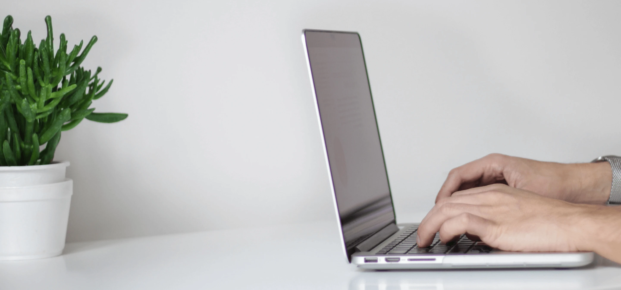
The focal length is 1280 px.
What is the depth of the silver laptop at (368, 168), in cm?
128.2
